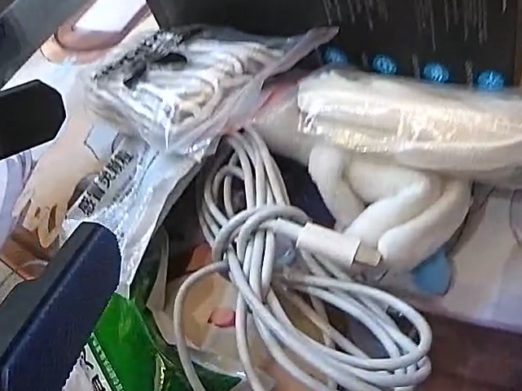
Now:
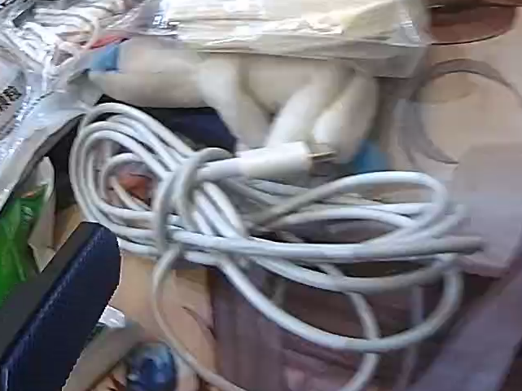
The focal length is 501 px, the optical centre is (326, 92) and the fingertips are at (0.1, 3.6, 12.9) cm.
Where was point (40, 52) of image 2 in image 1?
[158, 113]
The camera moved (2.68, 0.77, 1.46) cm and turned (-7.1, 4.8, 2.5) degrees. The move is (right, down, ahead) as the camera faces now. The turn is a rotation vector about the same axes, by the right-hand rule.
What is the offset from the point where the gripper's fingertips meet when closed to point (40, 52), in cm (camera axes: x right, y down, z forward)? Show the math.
Match in image 1: (158, 113)
Lens distortion: too large to triangulate
Depth by eye: about 15.8 cm
Right of the camera: about -10.2 cm
Down from the camera: about -1.4 cm
Offset = (right, down, depth) - fingertips = (-10.2, -1.4, 15.8) - (0.1, 3.6, 12.9) = (-10.3, -5.0, 2.9) cm
Is that point where the fingertips would close? no
